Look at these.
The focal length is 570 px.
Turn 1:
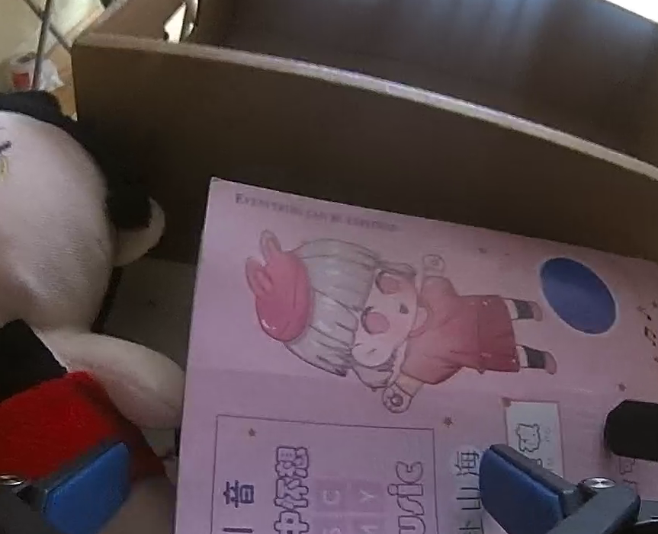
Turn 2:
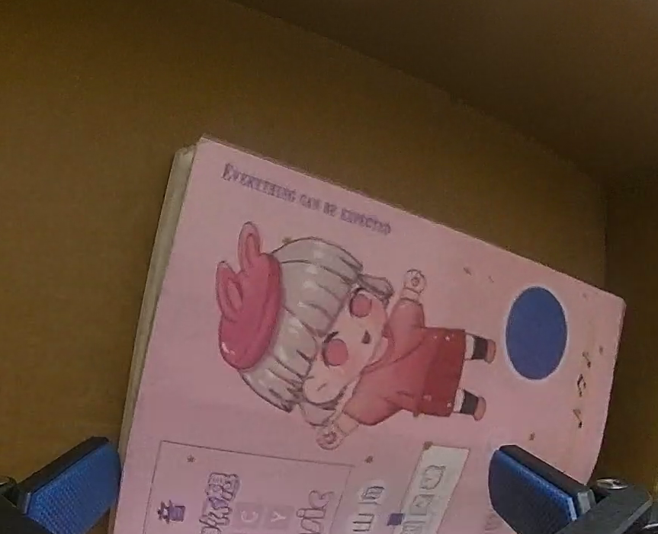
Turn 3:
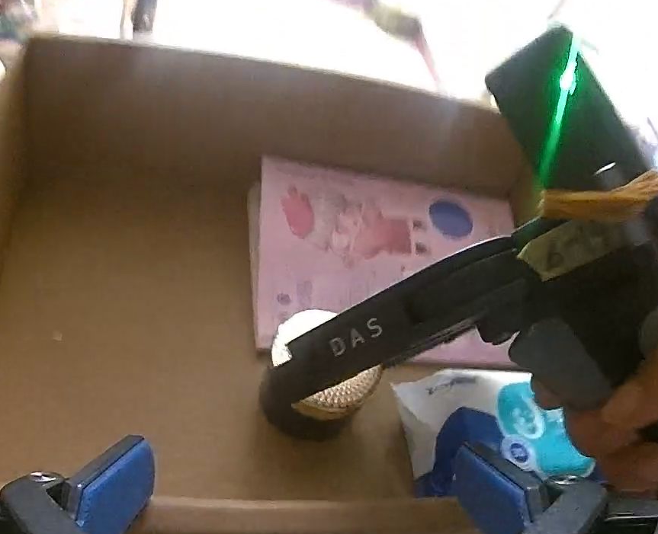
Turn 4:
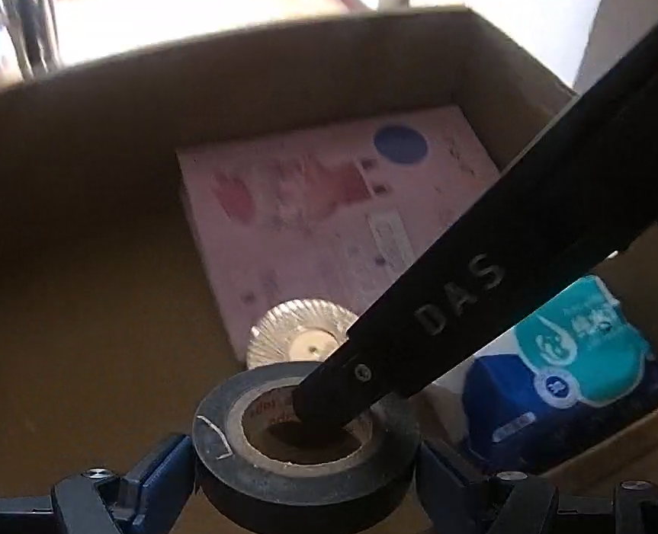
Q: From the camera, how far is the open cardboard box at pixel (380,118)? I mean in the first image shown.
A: 20.3cm
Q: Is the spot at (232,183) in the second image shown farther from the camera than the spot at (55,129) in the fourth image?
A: no
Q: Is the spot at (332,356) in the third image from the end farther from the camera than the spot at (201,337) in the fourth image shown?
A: no
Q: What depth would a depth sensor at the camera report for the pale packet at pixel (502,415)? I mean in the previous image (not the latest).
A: 28.0cm
